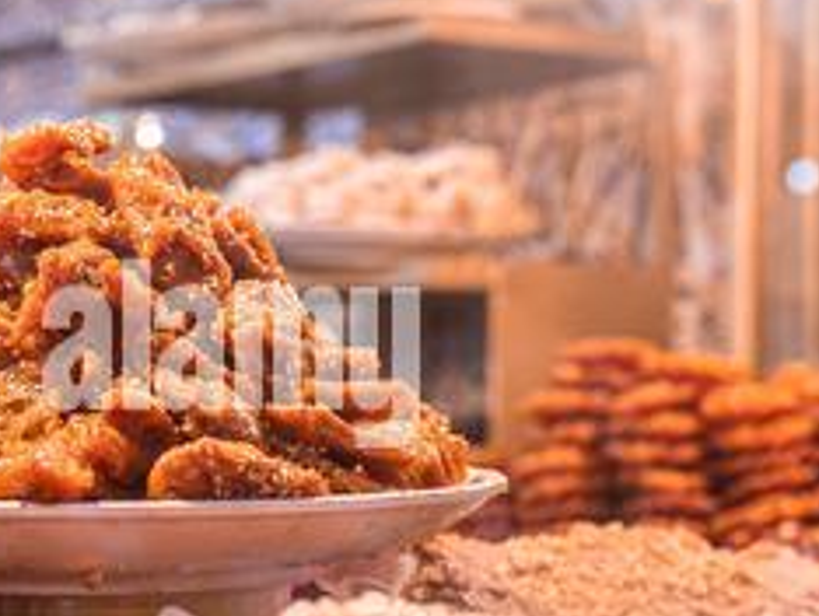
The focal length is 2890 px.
the stack of cookie at <572, 435> camera depth (m): 2.55
the pile of moroccan pastry at <712, 442> camera depth (m): 2.50
the wooden shelf at <379, 68> camera depth (m): 3.17
the spot at <694, 40> camera depth (m): 3.17
the spot at <36, 579> camera depth (m): 1.62
the spot at <152, 253> camera depth (m): 1.68
the spot at <593, 201> depth (m): 3.25
true distance the stack of cookie at <572, 435> to the wooden shelf at <379, 68> (m): 0.75
